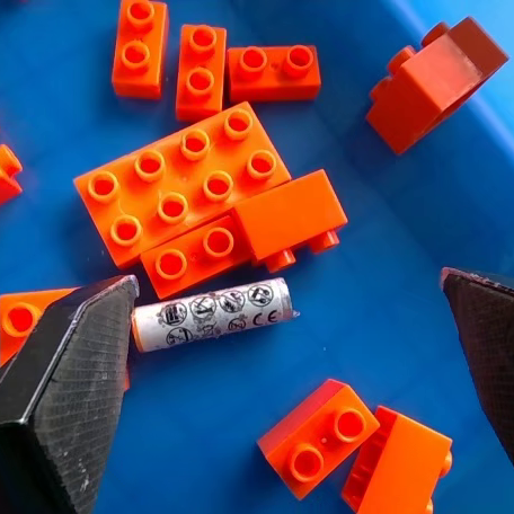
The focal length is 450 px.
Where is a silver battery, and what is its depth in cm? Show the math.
Position in the image: (230, 310)
Edges: (208, 293), (217, 338)
Apparent span = sqrt((217 - 208)^2 + (338 - 293)^2) = 46 px
Actual span ≈ 1.3 cm
Depth = focal length * actual span / apparent span = 450 * 1.3 / 46 = 12.7 cm
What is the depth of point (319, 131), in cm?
15.6
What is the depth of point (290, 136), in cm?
15.5
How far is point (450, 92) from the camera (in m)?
0.13
